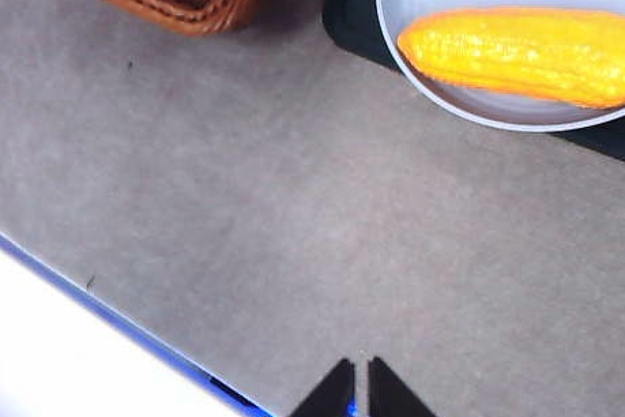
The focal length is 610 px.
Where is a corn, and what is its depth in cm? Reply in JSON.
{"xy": [587, 59], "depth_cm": 30.7}
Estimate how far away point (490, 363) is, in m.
0.336
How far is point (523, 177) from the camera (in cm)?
35.4
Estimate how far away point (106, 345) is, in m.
0.404
